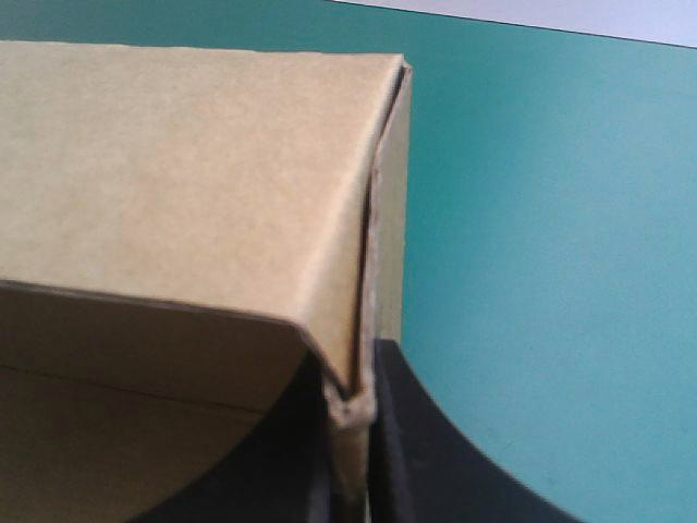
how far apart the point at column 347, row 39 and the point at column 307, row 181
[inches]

15.0 in

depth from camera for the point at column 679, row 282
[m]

0.275 m

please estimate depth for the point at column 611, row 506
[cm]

22.0 cm

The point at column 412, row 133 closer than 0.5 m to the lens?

yes

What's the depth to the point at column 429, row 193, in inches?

13.2 in

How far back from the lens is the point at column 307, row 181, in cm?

10.6 cm

